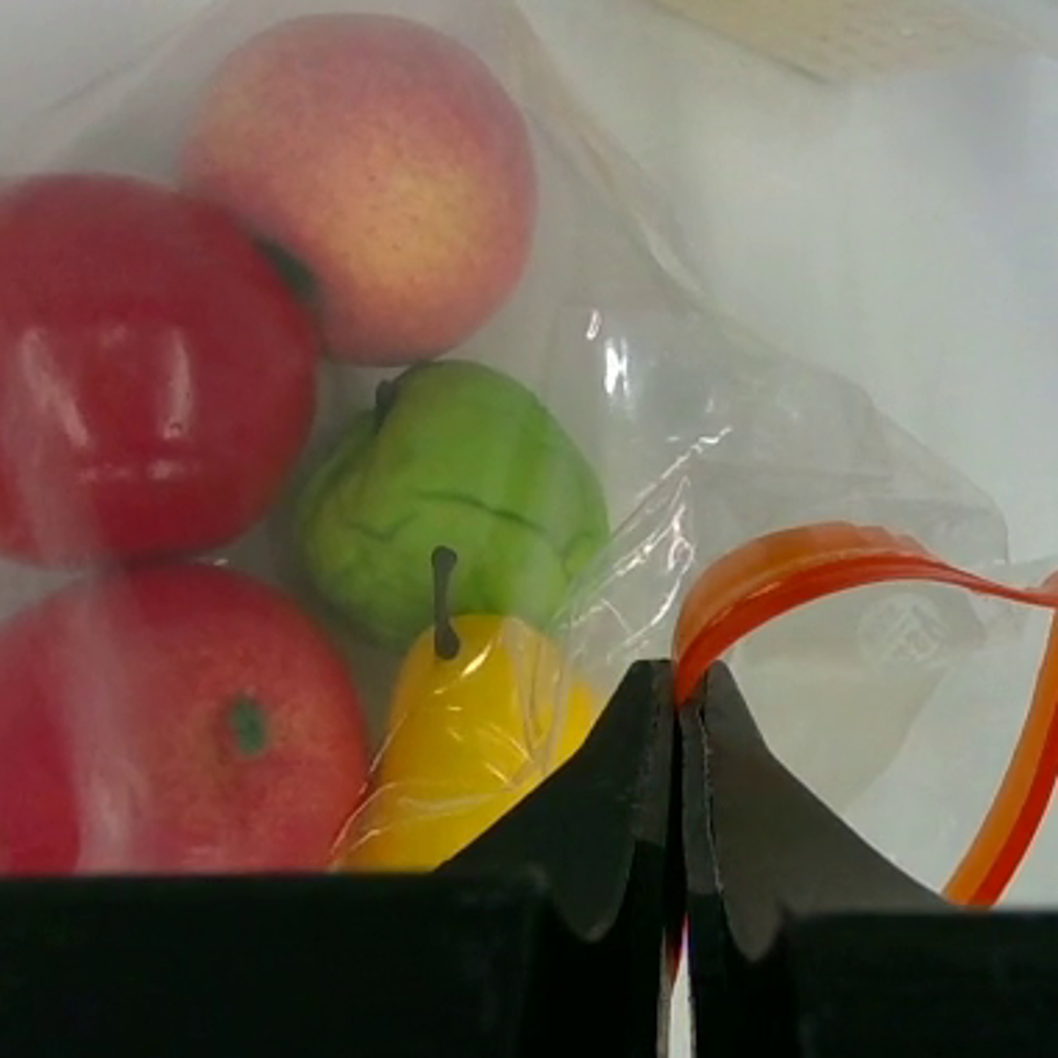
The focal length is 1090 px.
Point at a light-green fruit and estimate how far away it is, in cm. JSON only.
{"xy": [463, 463], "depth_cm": 22.7}
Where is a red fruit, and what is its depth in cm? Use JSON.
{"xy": [160, 722], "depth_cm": 19.2}
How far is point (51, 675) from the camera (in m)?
0.192
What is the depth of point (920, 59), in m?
0.322
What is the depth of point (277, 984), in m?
0.032
